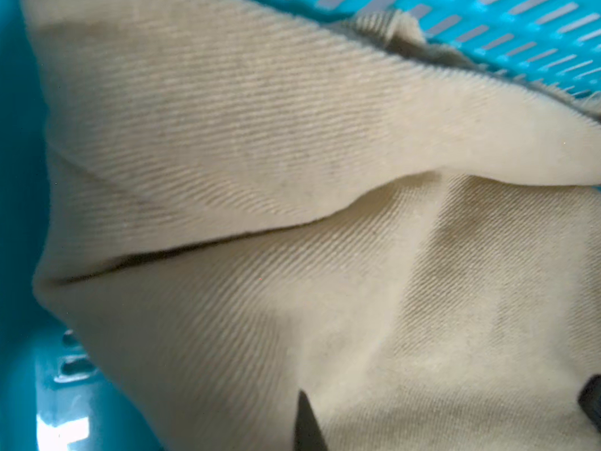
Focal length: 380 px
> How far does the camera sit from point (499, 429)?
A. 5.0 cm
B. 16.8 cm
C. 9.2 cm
B
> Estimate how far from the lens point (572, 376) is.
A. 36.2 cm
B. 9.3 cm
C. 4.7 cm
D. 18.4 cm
D
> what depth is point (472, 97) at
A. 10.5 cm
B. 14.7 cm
A
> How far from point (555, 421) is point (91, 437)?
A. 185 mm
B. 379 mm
A
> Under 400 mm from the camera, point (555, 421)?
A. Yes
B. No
A
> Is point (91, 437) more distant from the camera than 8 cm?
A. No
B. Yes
B
